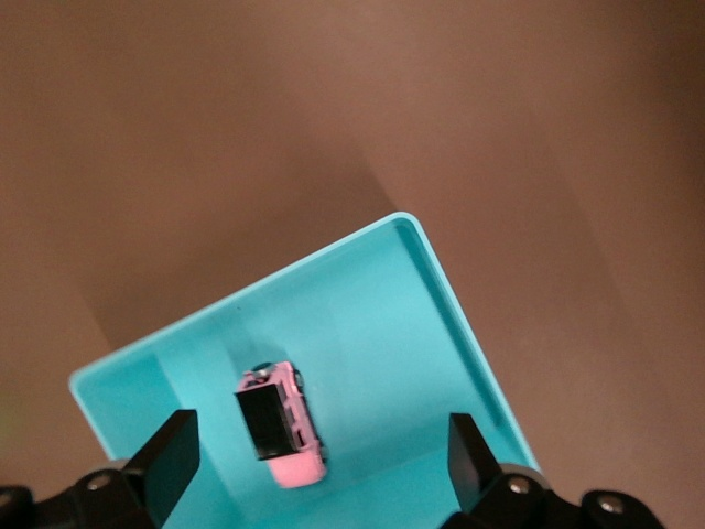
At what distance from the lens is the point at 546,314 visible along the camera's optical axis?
396 millimetres

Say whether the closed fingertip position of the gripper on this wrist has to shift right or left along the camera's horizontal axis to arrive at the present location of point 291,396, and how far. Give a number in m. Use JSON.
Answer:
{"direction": "left", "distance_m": 0.050}

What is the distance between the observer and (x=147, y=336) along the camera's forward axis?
1.473ft

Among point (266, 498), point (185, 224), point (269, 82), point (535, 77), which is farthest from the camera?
point (266, 498)

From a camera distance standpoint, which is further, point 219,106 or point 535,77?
point 219,106

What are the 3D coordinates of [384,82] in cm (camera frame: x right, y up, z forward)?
(2.7, 16.7, 38.6)

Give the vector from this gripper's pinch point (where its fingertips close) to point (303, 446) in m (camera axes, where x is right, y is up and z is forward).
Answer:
(-0.037, -0.109, 0.232)

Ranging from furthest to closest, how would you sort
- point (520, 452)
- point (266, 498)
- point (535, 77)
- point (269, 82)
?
point (266, 498)
point (269, 82)
point (535, 77)
point (520, 452)

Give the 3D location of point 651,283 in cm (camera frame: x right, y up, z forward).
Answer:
(26.7, -1.6, 38.1)

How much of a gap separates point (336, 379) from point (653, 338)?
0.983ft

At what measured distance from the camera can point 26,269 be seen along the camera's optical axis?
45.7cm

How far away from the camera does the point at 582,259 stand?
0.39 metres

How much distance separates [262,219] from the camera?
417 millimetres

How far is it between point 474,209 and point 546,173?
0.232 feet

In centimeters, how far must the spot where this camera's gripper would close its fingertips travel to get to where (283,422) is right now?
24.0

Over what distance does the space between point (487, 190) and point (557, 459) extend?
0.27 metres

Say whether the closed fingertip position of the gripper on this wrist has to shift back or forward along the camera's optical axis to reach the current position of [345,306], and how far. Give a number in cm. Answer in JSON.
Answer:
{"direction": "forward", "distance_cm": 25.6}

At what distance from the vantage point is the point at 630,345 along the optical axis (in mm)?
390

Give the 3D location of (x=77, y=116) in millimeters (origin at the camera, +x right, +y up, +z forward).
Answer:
(-281, 152, 427)

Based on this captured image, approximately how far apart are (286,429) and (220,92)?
32.2 cm

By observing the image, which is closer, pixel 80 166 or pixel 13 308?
pixel 80 166

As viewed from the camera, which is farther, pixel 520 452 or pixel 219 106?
pixel 219 106

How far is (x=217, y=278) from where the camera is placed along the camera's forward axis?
43.1 cm

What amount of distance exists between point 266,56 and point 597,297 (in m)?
0.38

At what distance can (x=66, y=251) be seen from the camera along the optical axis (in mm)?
448

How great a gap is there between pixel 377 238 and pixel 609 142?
8.69 inches

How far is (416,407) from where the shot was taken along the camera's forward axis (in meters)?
0.42
